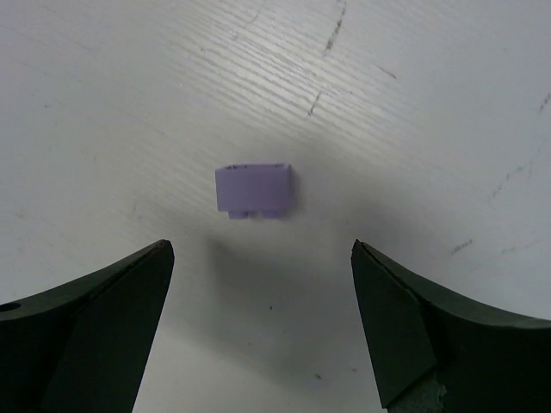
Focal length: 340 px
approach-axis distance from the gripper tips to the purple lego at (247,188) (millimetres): 22
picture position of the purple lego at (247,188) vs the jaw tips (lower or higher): higher
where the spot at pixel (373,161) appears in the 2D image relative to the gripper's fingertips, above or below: above
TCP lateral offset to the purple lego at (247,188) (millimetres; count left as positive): +7
